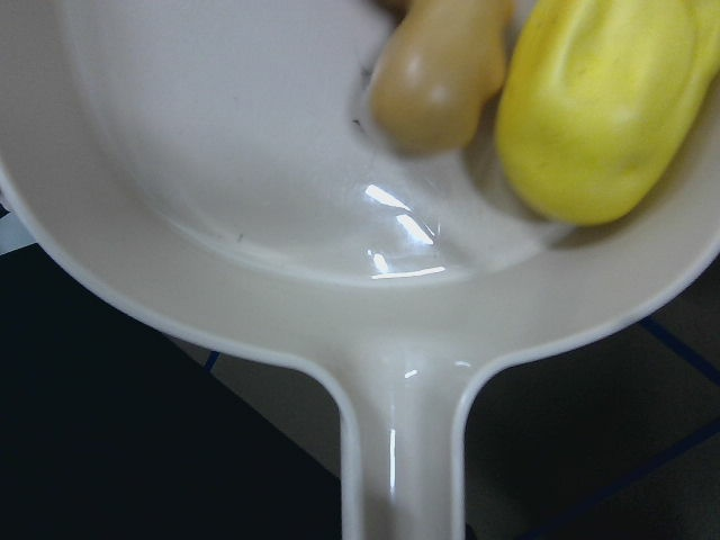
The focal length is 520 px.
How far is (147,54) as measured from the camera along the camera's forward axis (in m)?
0.17

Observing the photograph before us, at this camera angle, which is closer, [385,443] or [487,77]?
[385,443]

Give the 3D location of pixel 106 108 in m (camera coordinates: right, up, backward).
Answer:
(-0.084, 0.054, -0.173)

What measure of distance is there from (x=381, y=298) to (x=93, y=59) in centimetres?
12.3

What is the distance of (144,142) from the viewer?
6.95 inches

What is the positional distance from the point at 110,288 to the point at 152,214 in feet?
0.16

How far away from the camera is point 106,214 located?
159 mm

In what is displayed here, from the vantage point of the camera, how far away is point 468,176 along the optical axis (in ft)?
0.60

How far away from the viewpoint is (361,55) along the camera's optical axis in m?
0.18

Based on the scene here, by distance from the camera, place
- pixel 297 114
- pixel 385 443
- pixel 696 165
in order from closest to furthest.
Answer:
pixel 385 443, pixel 696 165, pixel 297 114

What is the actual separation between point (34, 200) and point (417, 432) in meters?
0.12

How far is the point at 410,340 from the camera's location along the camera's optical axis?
0.15 metres

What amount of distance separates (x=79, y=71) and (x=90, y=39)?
11 millimetres

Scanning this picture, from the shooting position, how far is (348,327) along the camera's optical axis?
15.8 centimetres

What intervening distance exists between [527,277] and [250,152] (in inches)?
4.04

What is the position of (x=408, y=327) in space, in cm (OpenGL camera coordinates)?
(1.4, -1.6, -15.7)

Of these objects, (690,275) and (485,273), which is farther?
(485,273)

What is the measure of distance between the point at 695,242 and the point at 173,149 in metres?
0.16

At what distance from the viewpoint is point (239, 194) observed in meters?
0.18

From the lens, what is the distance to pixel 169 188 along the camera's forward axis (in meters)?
0.18

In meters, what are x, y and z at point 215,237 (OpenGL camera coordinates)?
(-0.050, 0.012, -0.180)

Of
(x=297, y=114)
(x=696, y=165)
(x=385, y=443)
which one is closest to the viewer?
(x=385, y=443)
